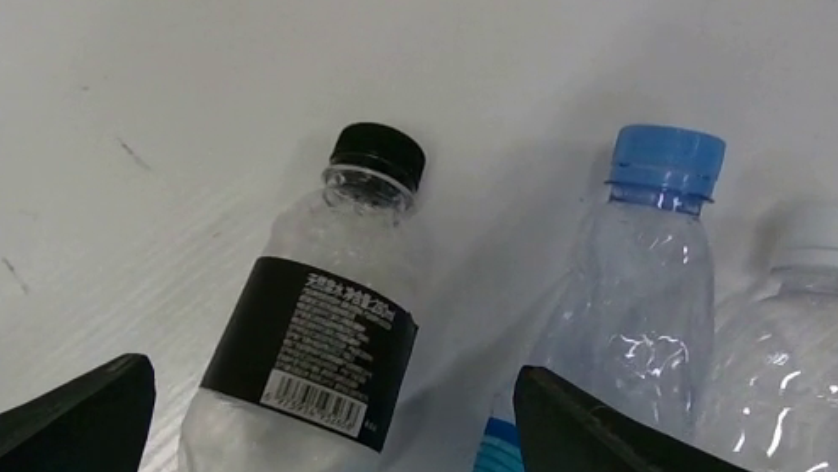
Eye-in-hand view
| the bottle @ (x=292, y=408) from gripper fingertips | 4 cm |
